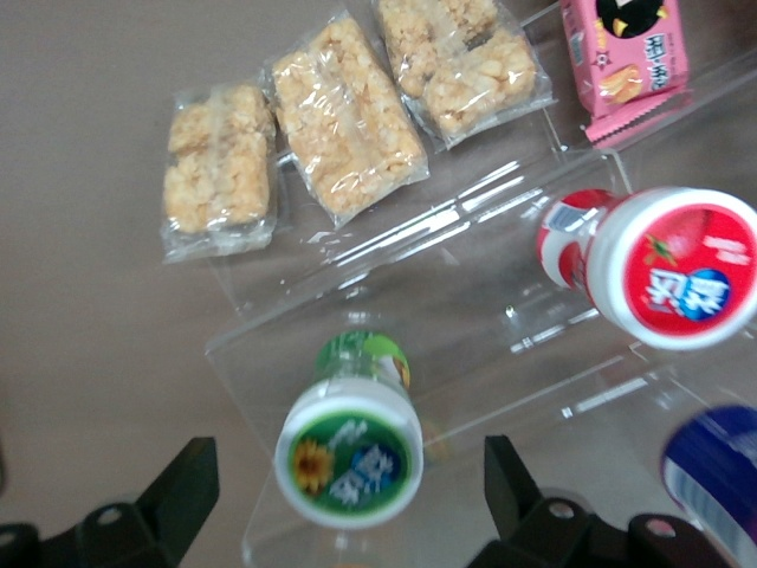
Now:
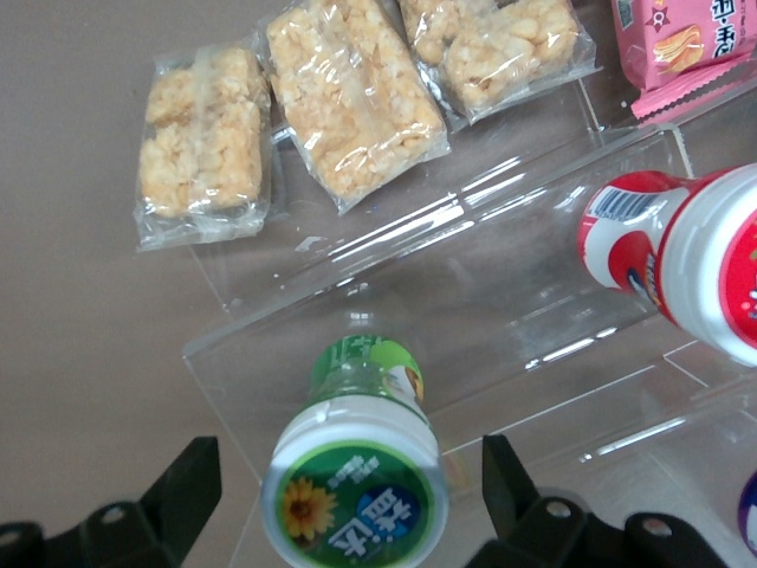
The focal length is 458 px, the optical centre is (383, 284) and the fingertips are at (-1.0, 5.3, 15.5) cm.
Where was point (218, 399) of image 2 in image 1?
[235, 387]
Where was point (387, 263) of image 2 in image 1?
[379, 269]
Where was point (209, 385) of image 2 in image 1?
[227, 376]
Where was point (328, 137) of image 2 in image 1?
[325, 162]
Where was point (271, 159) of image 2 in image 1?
[277, 180]
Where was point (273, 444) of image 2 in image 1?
[283, 418]
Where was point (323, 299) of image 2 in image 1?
[324, 301]
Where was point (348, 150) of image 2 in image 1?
[342, 174]
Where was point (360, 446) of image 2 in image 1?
[352, 414]
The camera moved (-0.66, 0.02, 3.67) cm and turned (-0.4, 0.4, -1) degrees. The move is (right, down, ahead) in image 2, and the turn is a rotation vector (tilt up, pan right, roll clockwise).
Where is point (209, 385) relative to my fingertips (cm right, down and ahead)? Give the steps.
In image 1: (227, 376)
Lens distortion: small
Without the rotation = (227, 376) rotated by (0.4, -0.4, 1) degrees = (222, 370)
Parallax in y = 370 - 385 = -15 px
Pixels from centre = 370 - 284 = 86 px
Depth = (focal length * move down - pixels from centre * move ahead) / parallax = (458 * 0.02 - 86 * 3.67) / (-15) = (9.16 - 315.62) / (-15) = -306.46 / (-15) = 20.4 cm
Right of the camera = (x - centre x) * depth / focal length = (209 - 383) * 20.4 / 458 = -7.8 cm
Down from the camera = (y - centre y) * depth / focal length = (385 - 284) * 20.4 / 458 = 4.5 cm
From the fingertips = (right, down, depth) - fingertips = (-7.8, 4.5, 20.4) - (-1.0, 5.3, 15.5) = (-6.8, -0.8, 4.9) cm
Would closing now pinch that exact spot? no
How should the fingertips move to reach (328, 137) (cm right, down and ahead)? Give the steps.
In image 1: (325, 162)
Lens distortion: small
Without the rotation = (325, 162) rotated by (0.4, -0.4, 1) degrees = (324, 157)
Parallax in y = 157 - 137 = 20 px
Pixels from centre = 157 - 284 = -127 px
Depth = (focal length * move down - pixels from centre * move ahead) / parallax = (458 * 0.02 - (-127) * 3.67) / 20 = (9.16 - (-466.09)) / 20 = 475.25 / 20 = 23.8 cm
Right of the camera = (x - centre x) * depth / focal length = (328 - 383) * 23.8 / 458 = -2.9 cm
Down from the camera = (y - centre y) * depth / focal length = (137 - 284) * 23.8 / 458 = -7.6 cm
From the fingertips = (right, down, depth) - fingertips = (-2.9, -7.6, 23.8) - (-1.0, 5.3, 15.5) = (-1.9, -12.9, 8.3) cm
Would closing now pinch that exact spot? no
